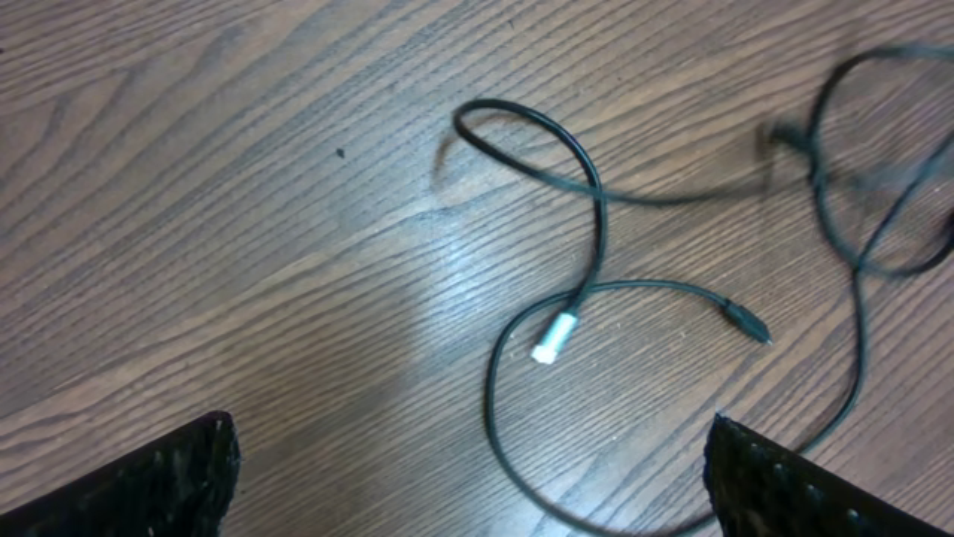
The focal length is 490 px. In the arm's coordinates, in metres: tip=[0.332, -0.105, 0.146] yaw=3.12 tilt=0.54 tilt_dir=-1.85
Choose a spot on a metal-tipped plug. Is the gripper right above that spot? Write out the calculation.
Metal-tipped plug: pixel (544, 352)
Spot straight below the gripper: (430, 352)
Gap right in the image ≈ 0.060 m
Gap up in the image ≈ -0.001 m
Image right, in the arm's axes = (cos(yaw), sin(yaw)) = (cos(3.12), sin(3.12)) = (-1.000, 0.022)
Image up, in the arm's axes = (-sin(yaw), cos(yaw)) = (-0.022, -1.000)
Move = gap right · image right + gap up · image up = 0.060 · (-1.000, 0.022) + (-0.001) · (-0.022, -1.000) = (-0.060, 0.002) m
Target = tip + move = (0.332, -0.105) + (-0.060, 0.002) = (0.272, -0.103) m
Distance to move = √((-0.060)² + 0.002²) = 0.060 m
Lined up (within 0.02 m)? 0.060 ≥ 0.02, so no
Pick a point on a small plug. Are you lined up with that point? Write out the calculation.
Small plug: pixel (740, 315)
Spot straight below the gripper: (430, 352)
Gap right in the image ≈ 0.176 m
Gap up in the image ≈ 0.020 m
Image right, in the arm's axes = (cos(yaw), sin(yaw)) = (cos(3.12), sin(3.12)) = (-1.000, 0.022)
Image up, in the arm's axes = (-sin(yaw), cos(yaw)) = (-0.022, -1.000)
Move = gap right · image right + gap up · image up = 0.176 · (-1.000, 0.022) + 0.020 · (-0.022, -1.000) = (-0.176, -0.016) m
Target = tip + move = (0.332, -0.105) + (-0.176, -0.016) = (0.156, -0.121) m
Distance to move = √((-0.176)² + (-0.016)²) = 0.177 m
Lined up (within 0.02 m)? 0.177 ≥ 0.02, so no
